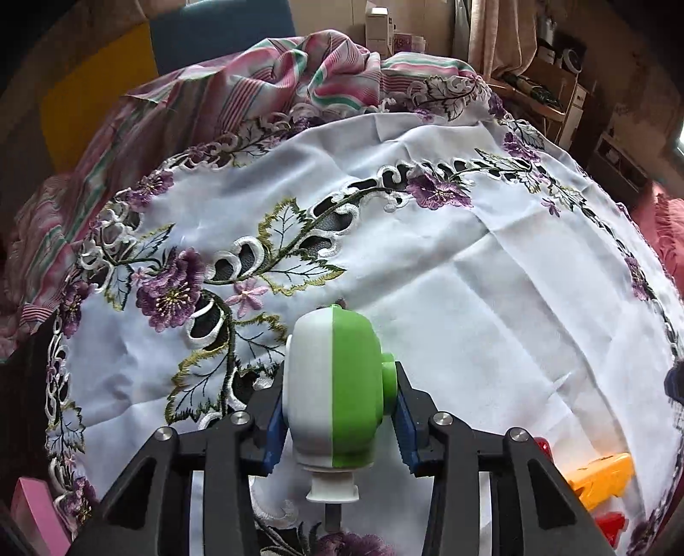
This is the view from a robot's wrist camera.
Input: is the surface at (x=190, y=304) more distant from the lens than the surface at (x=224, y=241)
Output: No.
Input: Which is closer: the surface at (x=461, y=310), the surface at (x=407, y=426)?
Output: The surface at (x=407, y=426).
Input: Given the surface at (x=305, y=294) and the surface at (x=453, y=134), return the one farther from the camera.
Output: The surface at (x=453, y=134).
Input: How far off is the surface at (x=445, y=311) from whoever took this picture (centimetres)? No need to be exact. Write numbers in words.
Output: Fifteen centimetres.
